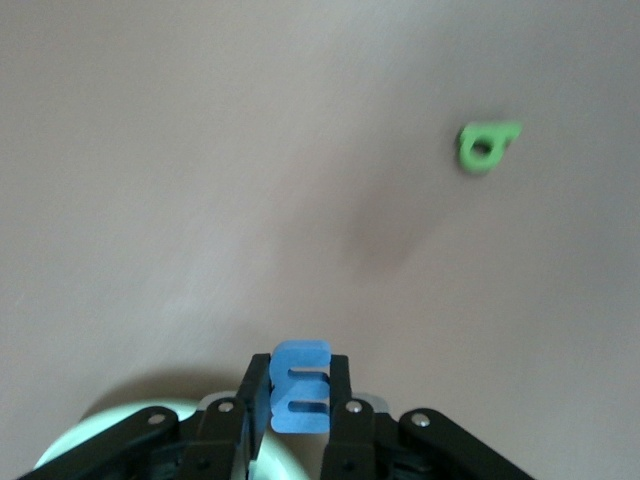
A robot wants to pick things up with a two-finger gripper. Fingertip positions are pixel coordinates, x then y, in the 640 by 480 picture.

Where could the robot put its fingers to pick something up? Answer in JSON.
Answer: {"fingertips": [[483, 188], [488, 105]]}

